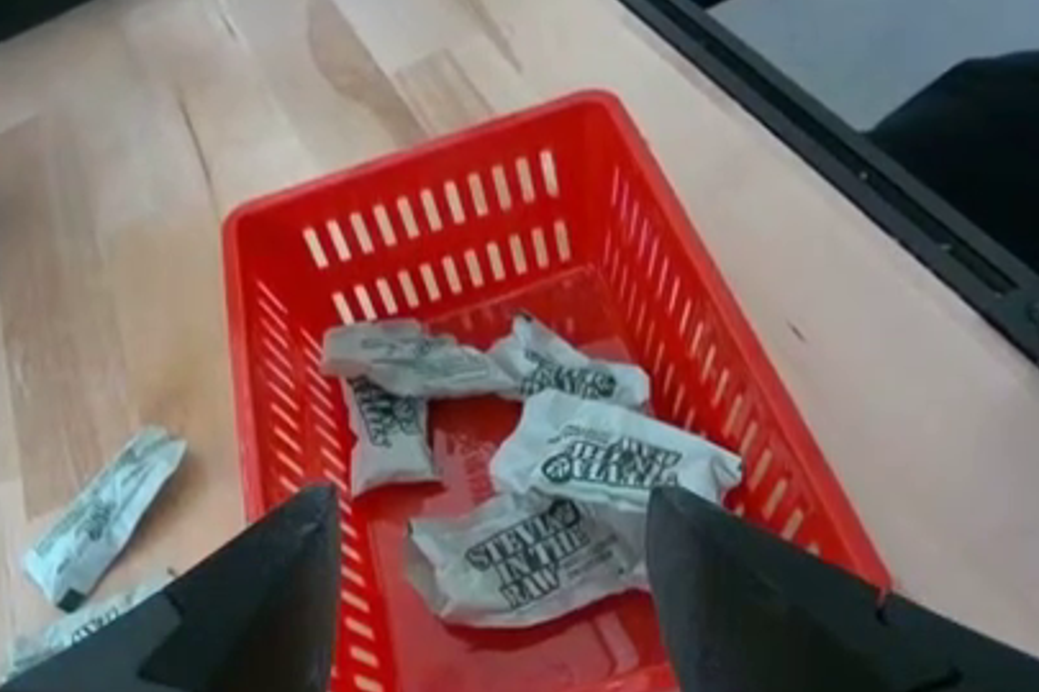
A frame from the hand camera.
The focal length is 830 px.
Question: What is the longest dimension of the packet at (593,454)?
Answer: 5.6 centimeters

Question: How far does the camera sit from the red basket at (519,216)?
Answer: 24.3 centimeters

